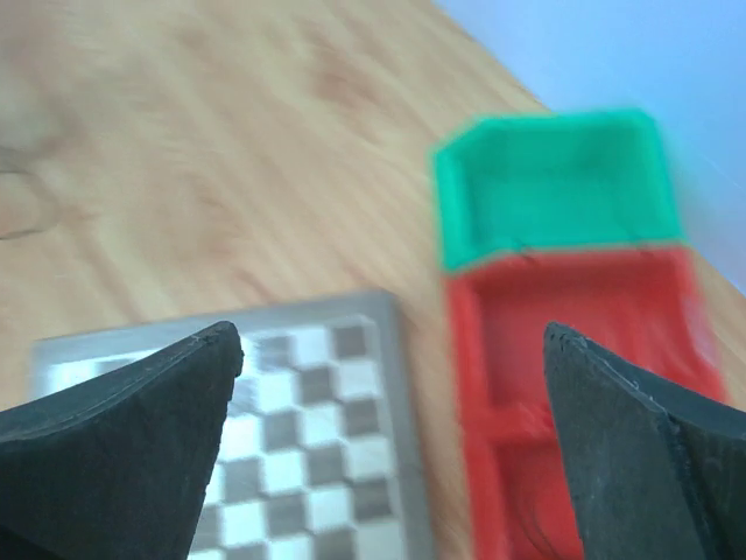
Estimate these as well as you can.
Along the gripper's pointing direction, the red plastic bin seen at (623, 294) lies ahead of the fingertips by 0.187 metres.
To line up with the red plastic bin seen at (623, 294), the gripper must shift right.
